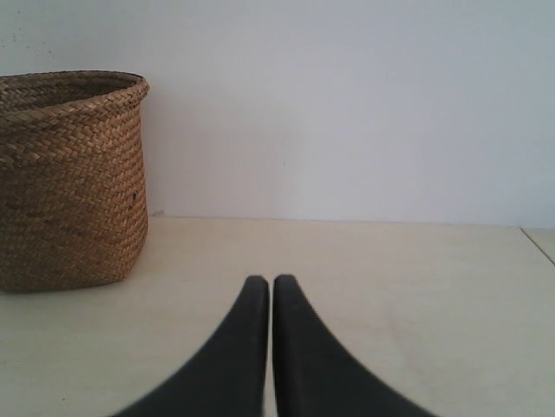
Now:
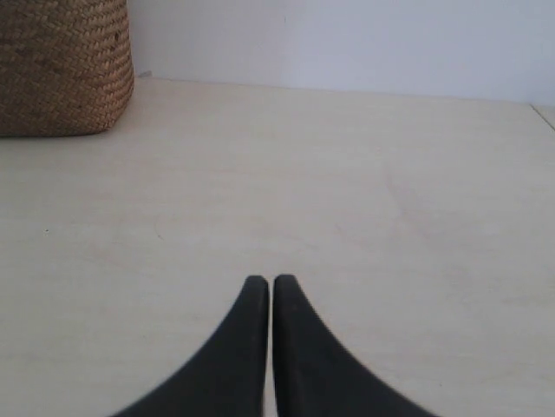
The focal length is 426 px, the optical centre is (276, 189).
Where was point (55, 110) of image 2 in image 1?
[76, 267]
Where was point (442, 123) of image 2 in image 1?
[437, 253]
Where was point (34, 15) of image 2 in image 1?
[63, 191]
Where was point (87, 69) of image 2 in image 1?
[106, 230]
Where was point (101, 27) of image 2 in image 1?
[121, 192]
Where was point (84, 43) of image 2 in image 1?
[105, 209]
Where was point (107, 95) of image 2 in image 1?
[124, 248]
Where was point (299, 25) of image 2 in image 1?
[297, 168]
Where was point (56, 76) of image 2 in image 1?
[79, 239]
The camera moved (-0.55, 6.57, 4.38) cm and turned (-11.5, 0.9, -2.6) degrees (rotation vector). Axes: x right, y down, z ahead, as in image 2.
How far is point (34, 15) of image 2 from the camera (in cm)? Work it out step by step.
Match in image 1: (63, 191)
Lens distortion: small
Without the rotation = (63, 191) rotated by (11.5, -0.9, 2.6) degrees = (52, 94)
Shift in y = 94 − 15 = 79 px
Pixels from centre = 94 − 189 = -95 px
Depth = (focal length × move down − pixels from centre × move ahead) ÷ shift = (426 × 6.57 − (-95) × 4.38) ÷ 79 = (2798.82 − (-416.1)) ÷ 79 = 3214.92 ÷ 79 = 40.7 cm
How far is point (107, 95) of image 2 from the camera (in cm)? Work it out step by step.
Match in image 1: (124, 248)
Lens distortion: small
Without the rotation = (124, 248) rotated by (11.5, -0.9, 2.6) degrees = (117, 155)
Shift in y = 155 − 95 = 60 px
Pixels from centre = 155 − 189 = -34 px
Depth = (focal length × move down − pixels from centre × move ahead) ÷ shift = (426 × 6.57 − (-34) × 4.38) ÷ 60 = (2798.82 − (-148.92)) ÷ 60 = 2947.74 ÷ 60 = 49.1 cm
